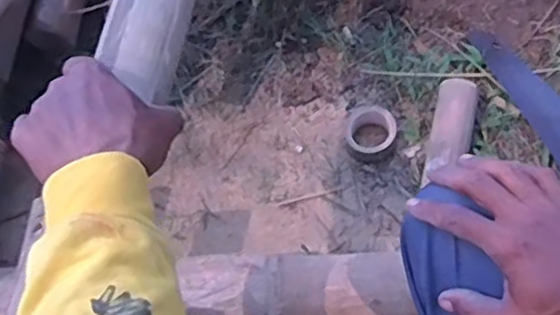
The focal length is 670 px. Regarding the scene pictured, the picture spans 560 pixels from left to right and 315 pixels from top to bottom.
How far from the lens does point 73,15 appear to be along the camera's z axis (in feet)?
3.159

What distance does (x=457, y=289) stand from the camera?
0.480m

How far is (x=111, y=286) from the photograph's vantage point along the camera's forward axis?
0.355 metres

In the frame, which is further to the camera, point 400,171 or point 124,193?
point 400,171

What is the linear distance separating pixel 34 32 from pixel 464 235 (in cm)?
68.7

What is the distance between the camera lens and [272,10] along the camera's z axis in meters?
0.964

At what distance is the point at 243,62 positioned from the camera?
94.4 centimetres

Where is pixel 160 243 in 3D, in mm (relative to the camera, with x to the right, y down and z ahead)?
(-66, 49, 396)

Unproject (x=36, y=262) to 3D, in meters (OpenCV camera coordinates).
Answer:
(-0.125, 0.054, 0.372)

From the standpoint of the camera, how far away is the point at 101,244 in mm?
372

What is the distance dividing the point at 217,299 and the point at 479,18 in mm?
548

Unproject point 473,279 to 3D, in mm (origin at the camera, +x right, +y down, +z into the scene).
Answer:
(141, 88, 476)

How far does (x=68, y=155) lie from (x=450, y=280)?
27.7cm

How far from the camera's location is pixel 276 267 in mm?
699

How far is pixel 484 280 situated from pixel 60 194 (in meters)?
0.288

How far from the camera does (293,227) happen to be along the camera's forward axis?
2.744 feet

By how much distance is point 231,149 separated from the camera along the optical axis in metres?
0.894

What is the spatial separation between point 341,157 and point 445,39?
22.5 centimetres

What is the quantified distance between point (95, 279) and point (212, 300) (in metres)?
0.328
